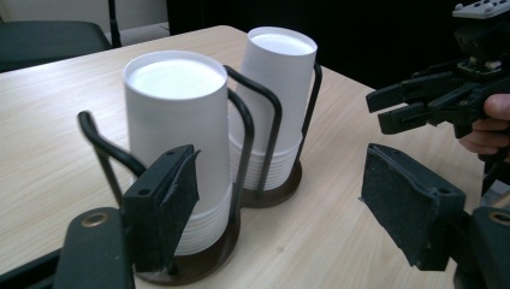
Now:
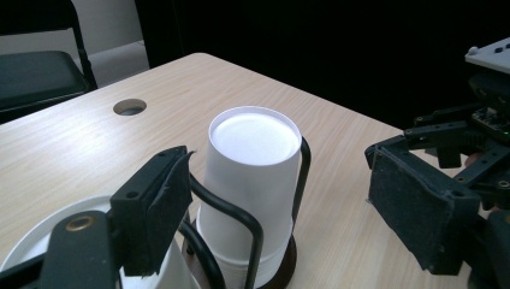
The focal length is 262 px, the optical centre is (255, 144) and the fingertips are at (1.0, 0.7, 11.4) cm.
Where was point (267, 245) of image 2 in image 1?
[281, 141]
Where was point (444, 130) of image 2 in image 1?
[434, 78]
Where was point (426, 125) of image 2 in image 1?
[420, 77]
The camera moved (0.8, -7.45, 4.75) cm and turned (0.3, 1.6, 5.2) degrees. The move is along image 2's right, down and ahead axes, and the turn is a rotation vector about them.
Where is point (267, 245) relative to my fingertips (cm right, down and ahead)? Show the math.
Same point in image 1: (281, 141)
Lens distortion: small
Without the rotation = (281, 141) rotated by (-0.3, -1.6, -5.2) degrees = (273, 140)
Shift in y = 140 − 245 = -105 px
Pixels from centre = 140 − 144 = -4 px
Depth = (focal length × move down − pixels from centre × move ahead) ÷ shift = (262 × (-7.45) − (-4) × 4.75) ÷ (-105) = (-1951.9 − (-19)) ÷ (-105) = -1932.9 ÷ (-105) = 18.4 cm
Right of the camera = (x − centre x) × depth ÷ focal length = (267 − 255) × 18.4 ÷ 262 = 0.8 cm
Down from the camera = (y − centre y) × depth ÷ focal length = (245 − 144) × 18.4 ÷ 262 = 7.1 cm
Offset = (right, down, depth) − fingertips = (0.8, 7.1, 18.4) − (1.0, 0.7, 11.4) = (-0.2, 6.4, 7.0) cm
If I closed now, would that point be between the fingertips? no
